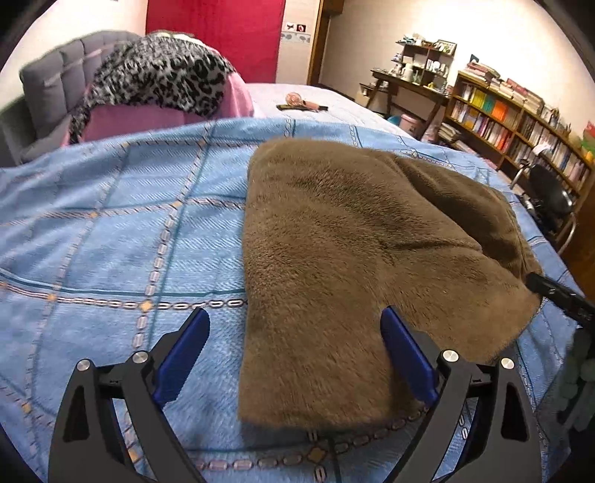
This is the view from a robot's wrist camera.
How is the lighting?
Bright and even
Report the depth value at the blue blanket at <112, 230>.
approx. 18.9 centimeters
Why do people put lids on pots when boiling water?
A lid traps heat, so the water boils faster.
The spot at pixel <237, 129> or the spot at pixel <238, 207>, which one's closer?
the spot at pixel <238, 207>
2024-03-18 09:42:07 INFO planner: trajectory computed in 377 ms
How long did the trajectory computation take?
The trajectory was computed in 377 ms.
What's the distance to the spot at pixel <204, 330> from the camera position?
approx. 10.4 centimeters
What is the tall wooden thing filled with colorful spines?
A bookshelf
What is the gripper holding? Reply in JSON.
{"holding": null}
